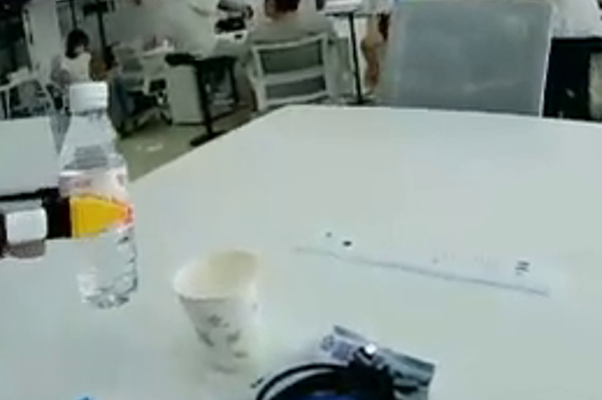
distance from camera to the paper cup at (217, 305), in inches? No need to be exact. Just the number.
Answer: 14
